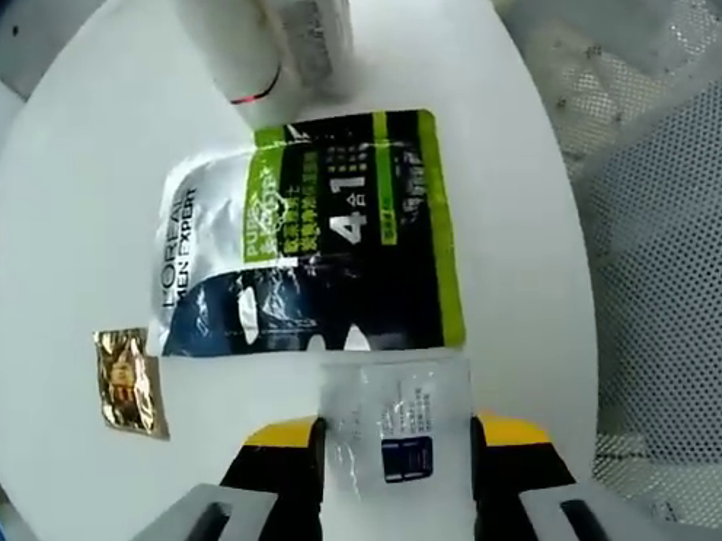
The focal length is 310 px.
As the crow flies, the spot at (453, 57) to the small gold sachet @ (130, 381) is 0.279 metres.
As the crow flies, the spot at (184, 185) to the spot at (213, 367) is 0.104 metres.
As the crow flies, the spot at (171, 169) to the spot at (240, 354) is 0.125 metres.
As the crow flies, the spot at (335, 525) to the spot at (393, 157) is 0.181 metres.
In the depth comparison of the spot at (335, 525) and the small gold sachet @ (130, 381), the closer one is the spot at (335, 525).
